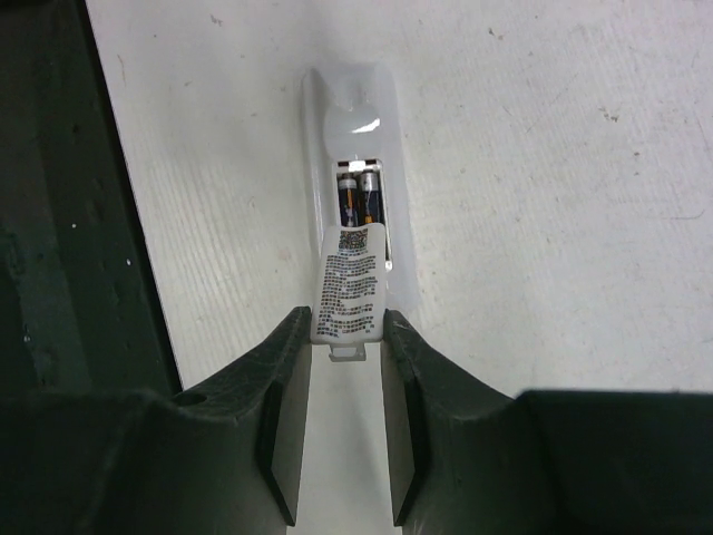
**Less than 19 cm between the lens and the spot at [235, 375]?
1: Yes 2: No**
1

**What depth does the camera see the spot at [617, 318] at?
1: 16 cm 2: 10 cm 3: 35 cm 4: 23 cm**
4

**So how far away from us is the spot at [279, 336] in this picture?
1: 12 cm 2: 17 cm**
1

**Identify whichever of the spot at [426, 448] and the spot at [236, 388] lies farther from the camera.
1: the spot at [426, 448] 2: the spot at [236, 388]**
2

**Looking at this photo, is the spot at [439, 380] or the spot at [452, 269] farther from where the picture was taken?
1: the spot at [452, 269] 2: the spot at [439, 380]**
1

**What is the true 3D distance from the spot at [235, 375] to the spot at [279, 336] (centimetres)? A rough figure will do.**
3 cm.

